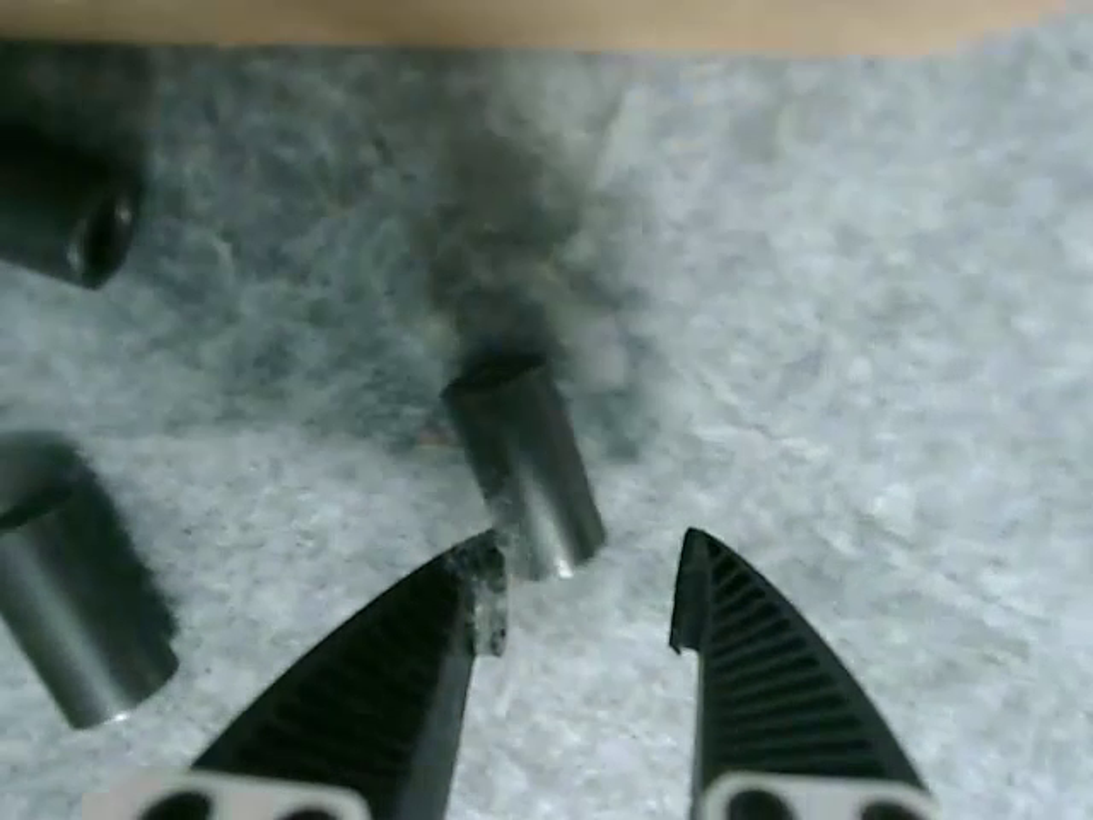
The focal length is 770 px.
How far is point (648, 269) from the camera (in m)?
0.132
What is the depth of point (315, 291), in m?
0.123
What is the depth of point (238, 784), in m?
0.072
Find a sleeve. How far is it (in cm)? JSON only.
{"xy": [528, 463], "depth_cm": 12.2}
